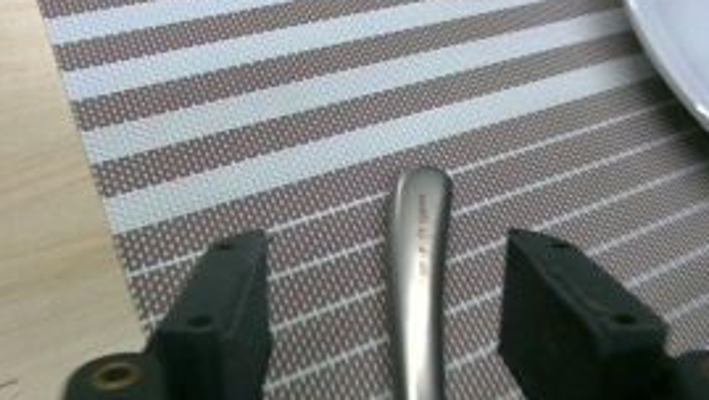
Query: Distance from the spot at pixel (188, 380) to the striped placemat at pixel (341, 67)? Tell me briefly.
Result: About 134 mm apart.
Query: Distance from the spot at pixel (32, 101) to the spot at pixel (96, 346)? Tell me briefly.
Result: About 75 mm apart.
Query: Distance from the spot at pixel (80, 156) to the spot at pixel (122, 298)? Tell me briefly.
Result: About 44 mm apart.
